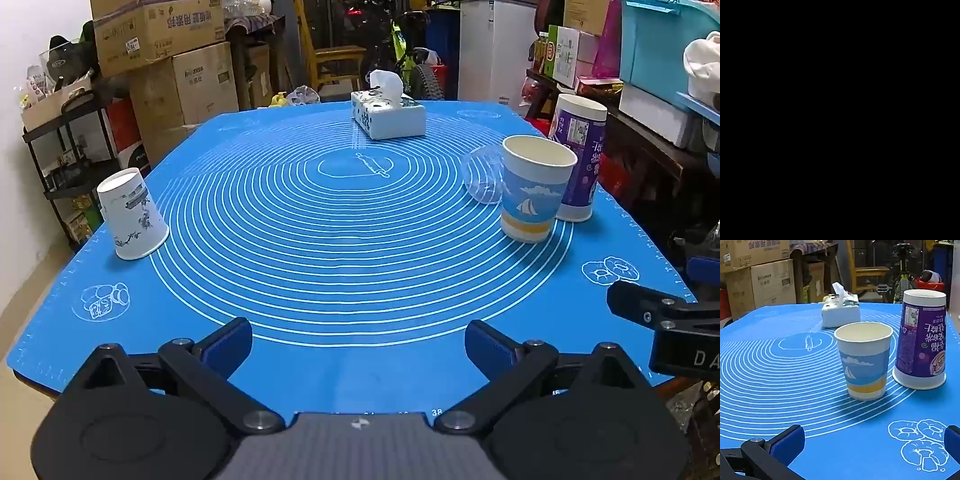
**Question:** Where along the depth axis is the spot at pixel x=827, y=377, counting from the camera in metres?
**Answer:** 0.345

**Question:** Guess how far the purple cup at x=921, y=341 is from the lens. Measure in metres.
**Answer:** 0.271

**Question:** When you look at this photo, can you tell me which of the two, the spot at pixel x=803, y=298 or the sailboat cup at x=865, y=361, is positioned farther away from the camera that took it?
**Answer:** spot at pixel x=803, y=298

